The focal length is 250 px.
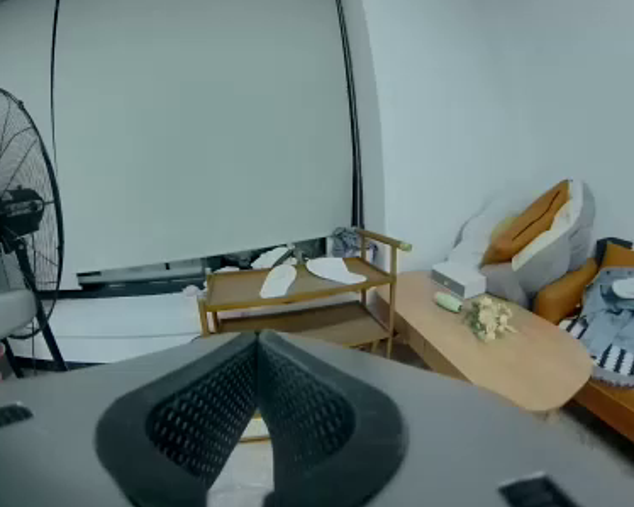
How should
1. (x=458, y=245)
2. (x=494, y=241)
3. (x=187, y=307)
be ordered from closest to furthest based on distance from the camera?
(x=494, y=241), (x=187, y=307), (x=458, y=245)

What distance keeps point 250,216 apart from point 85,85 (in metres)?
1.200

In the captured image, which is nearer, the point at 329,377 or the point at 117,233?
the point at 329,377

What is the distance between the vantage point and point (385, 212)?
1339mm

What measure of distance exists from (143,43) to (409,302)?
6.146ft

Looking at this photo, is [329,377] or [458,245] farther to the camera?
[458,245]

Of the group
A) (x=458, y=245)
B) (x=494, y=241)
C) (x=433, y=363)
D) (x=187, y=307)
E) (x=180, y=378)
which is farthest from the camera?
(x=458, y=245)

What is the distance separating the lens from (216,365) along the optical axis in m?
0.080

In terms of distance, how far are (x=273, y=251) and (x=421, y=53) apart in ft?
4.581

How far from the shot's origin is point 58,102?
0.785 metres

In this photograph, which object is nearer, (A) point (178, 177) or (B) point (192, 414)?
(B) point (192, 414)

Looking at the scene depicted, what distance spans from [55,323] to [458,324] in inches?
80.02

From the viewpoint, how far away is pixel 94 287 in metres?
1.280

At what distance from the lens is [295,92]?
1231mm

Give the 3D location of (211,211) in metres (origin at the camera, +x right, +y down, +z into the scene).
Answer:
(-0.563, -0.220, 1.270)

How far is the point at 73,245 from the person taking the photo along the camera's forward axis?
103.6cm

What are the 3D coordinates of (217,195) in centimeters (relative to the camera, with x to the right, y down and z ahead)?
(-52.3, -30.1, 125.9)

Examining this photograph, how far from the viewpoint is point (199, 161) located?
45.96 inches

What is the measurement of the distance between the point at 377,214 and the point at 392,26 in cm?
104.2

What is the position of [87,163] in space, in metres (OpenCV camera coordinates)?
(-1.198, -0.443, 0.950)

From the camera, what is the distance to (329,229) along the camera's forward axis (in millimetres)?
1587

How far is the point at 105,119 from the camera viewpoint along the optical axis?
0.922m

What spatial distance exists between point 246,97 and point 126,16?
34.13 inches
